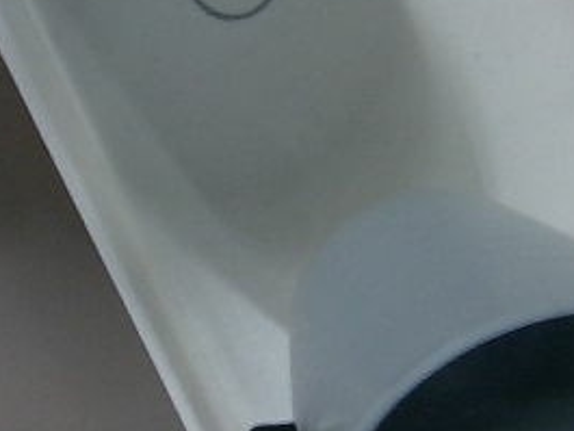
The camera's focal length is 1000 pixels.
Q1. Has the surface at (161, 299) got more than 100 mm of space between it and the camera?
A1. Yes.

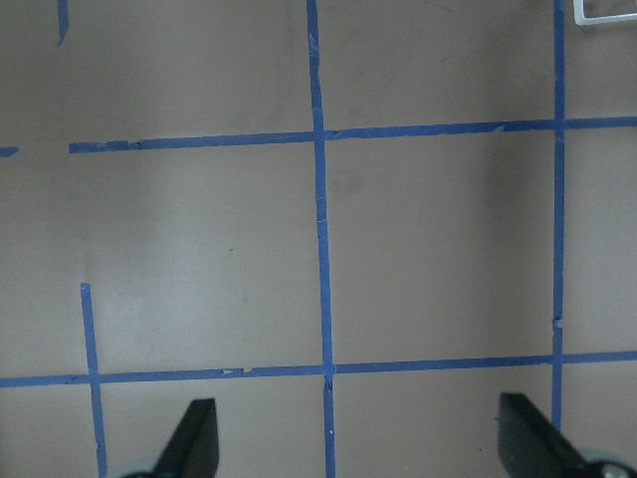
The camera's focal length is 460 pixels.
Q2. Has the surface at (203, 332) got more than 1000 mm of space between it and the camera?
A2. No.

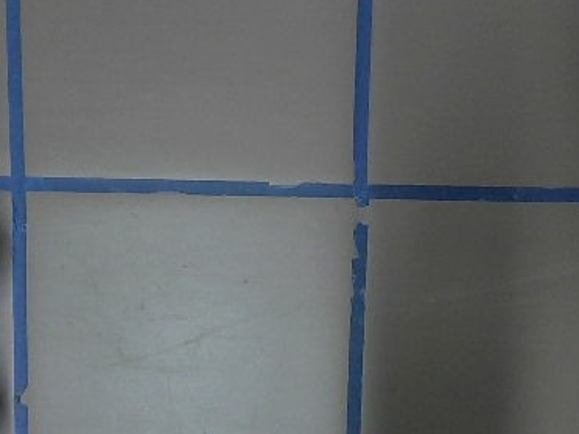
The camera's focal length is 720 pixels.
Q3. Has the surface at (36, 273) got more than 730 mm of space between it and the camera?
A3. No.

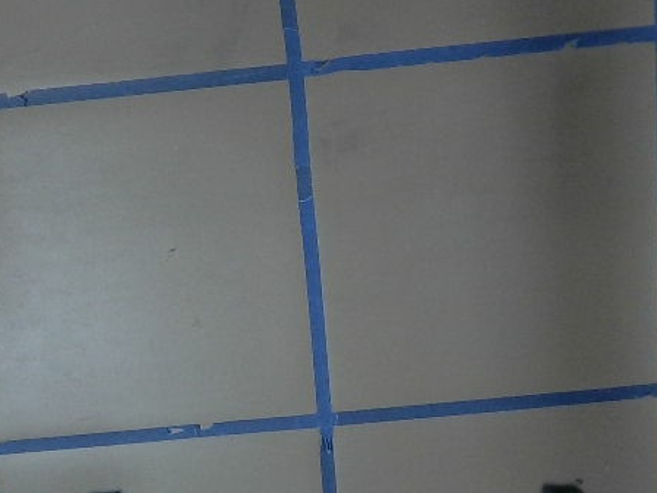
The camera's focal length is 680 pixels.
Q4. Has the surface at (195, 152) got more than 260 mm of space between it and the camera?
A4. Yes.

